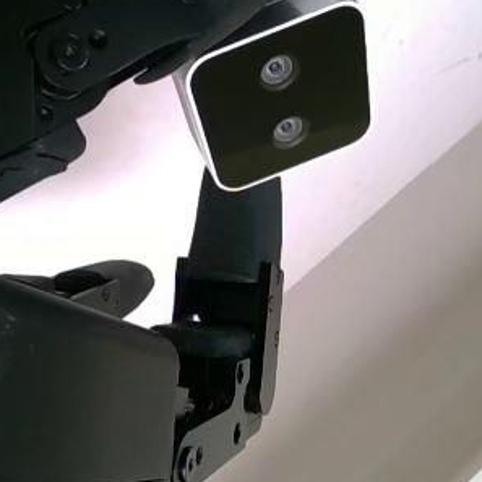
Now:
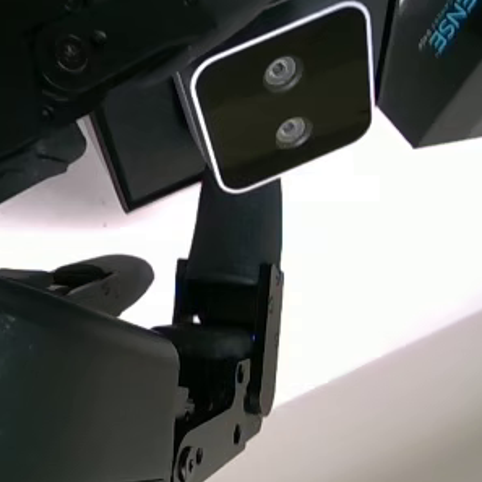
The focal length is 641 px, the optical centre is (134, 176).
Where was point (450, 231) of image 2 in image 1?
[383, 90]
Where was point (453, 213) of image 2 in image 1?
[381, 71]
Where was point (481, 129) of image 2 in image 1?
out of view
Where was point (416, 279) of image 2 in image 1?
[365, 146]
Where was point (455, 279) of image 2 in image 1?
[399, 140]
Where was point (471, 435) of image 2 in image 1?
[448, 279]
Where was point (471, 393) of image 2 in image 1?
[439, 243]
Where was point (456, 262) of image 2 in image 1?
[396, 121]
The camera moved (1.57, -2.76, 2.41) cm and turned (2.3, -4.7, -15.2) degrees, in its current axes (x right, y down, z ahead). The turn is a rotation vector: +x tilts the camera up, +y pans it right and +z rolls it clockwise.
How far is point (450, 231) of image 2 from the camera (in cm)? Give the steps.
Match in image 1: (383, 90)
Lens distortion: small
Without the rotation = (383, 90) rotated by (-2.3, 4.7, 15.2) degrees = (455, 191)
Disparity in y = 191 − 231 = -40 px
Pixels from centre = 191 − 176 = 15 px
Depth = (focal length × move down − pixels from centre × move ahead) ÷ disparity = (641 × (-2.76) − 15 × 2.41) ÷ (-40) = (-1769.16 − 36.15) ÷ (-40) = -1805.31 ÷ (-40) = 45.1 cm
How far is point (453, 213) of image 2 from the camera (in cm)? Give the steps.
Match in image 1: (381, 71)
Lens distortion: small
Without the rotation = (381, 71) rotated by (-2.3, 4.7, 15.2) degrees = (458, 171)
Disparity in y = 171 − 213 = -42 px
Pixels from centre = 171 − 176 = -5 px
Depth = (focal length × move down − pixels from centre × move ahead) ÷ disparity = (641 × (-2.76) − (-5) × 2.41) ÷ (-42) = (-1769.16 − (-12.05)) ÷ (-42) = -1757.11 ÷ (-42) = 41.8 cm
